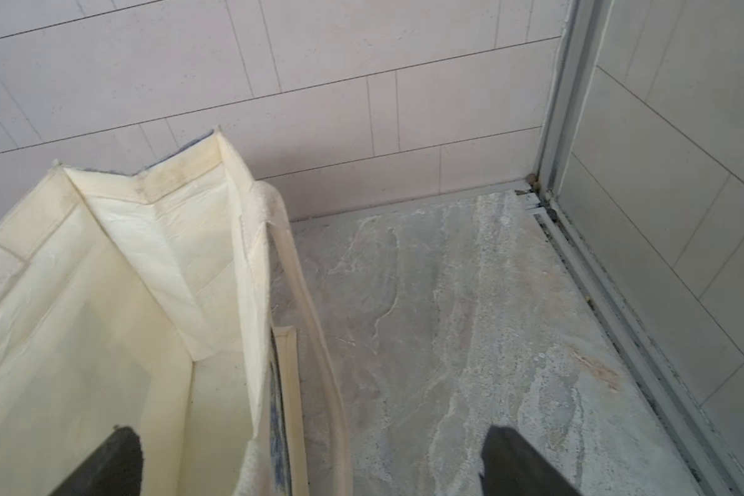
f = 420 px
The side-to-side move that centers the gripper on the canvas bag at (x=91, y=322) is 18.9 centimeters left.
Counting only the direction the gripper points, the canvas bag at (x=91, y=322) is ahead of the jaw tips by 21.2 centimeters.
